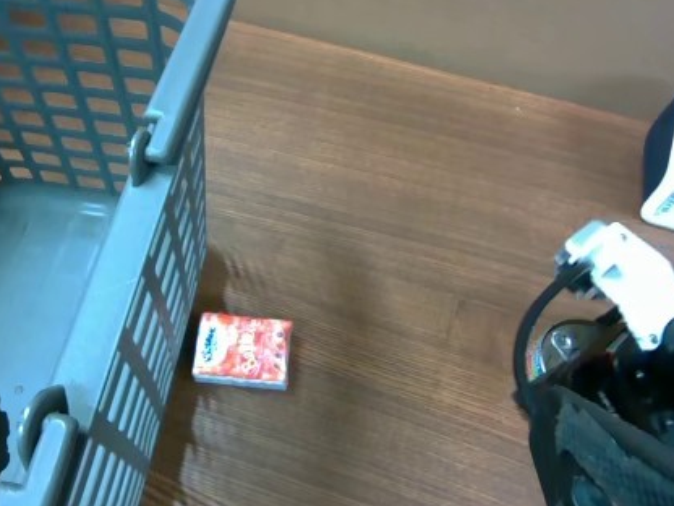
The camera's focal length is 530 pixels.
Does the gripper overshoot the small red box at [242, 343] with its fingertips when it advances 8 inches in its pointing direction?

nope

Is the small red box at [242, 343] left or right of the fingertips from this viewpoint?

left

